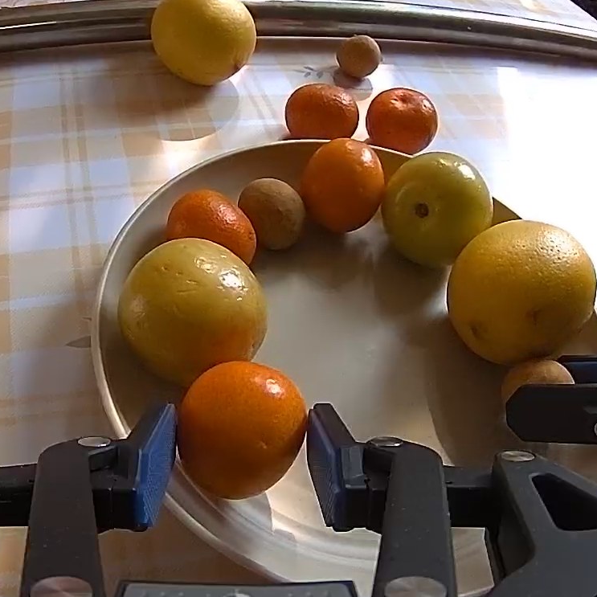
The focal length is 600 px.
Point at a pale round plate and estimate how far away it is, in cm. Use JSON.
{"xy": [354, 340], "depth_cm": 22.4}
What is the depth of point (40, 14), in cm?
32.4
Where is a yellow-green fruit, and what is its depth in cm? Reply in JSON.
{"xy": [190, 308], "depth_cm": 17.5}
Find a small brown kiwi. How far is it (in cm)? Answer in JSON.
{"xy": [534, 375], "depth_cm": 18.5}
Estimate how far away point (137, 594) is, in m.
0.060
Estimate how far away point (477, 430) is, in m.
0.202
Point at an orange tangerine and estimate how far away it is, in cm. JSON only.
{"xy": [240, 429], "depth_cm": 14.0}
